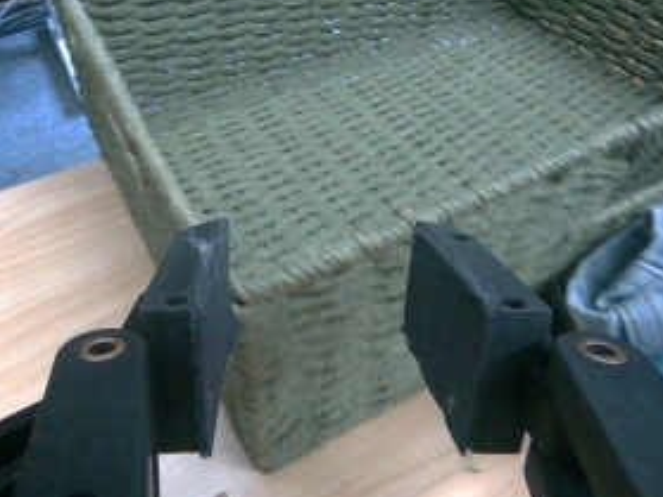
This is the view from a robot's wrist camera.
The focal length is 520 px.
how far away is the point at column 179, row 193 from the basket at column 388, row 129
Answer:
Around 242 mm
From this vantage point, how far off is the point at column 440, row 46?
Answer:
Around 433 mm
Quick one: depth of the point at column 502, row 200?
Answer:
Around 160 mm
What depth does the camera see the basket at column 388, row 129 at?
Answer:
Around 357 mm
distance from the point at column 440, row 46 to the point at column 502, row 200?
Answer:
Around 314 mm
